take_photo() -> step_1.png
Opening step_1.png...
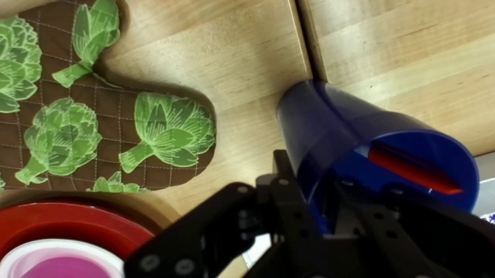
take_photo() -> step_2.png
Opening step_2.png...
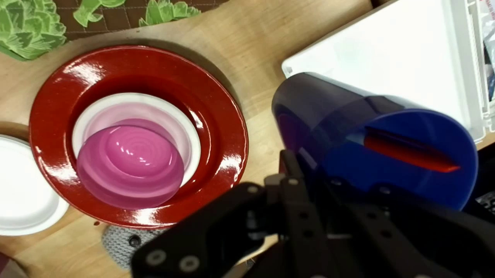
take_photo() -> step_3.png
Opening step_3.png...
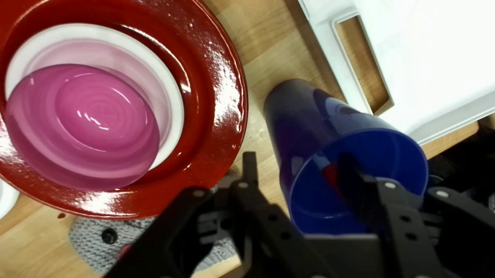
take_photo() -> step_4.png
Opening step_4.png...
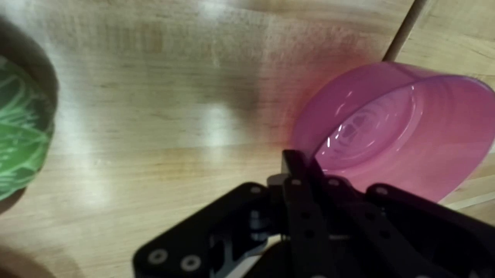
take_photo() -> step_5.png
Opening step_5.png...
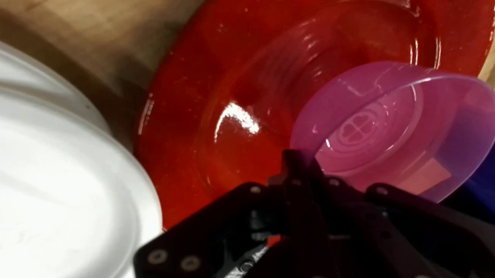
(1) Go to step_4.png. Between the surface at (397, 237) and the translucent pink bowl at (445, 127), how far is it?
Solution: Estimated: 5.6 inches.
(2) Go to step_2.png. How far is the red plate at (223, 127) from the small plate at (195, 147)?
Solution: roughly 1.8 inches
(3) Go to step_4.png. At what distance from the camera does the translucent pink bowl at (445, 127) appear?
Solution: Approximately 7.5 inches.
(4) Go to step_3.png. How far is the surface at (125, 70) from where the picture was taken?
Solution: 10.0 inches or so.
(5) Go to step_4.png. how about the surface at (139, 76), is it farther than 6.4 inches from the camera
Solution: No.
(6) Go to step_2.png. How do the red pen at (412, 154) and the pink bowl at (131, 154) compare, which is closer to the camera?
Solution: It's the red pen.
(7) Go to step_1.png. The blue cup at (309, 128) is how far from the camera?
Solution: It's about 6.8 inches away.
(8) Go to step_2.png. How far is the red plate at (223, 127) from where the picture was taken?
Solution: That's 14.1 inches.
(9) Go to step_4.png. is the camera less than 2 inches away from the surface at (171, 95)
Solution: No.
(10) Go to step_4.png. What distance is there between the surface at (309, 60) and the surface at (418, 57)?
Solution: My estimate is 3.8 inches.
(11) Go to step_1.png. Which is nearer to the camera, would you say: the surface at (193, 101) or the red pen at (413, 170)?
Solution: That would be the red pen at (413, 170).
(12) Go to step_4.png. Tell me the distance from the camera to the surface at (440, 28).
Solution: Estimated at 7.5 inches.
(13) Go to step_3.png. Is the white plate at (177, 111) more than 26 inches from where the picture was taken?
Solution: No.
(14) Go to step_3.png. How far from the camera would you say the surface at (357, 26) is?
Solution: I'd estimate 10.8 inches.
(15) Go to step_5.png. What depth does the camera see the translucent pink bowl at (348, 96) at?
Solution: Around 5.6 inches.
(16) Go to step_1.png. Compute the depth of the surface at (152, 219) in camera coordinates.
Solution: Close to 12.6 inches.
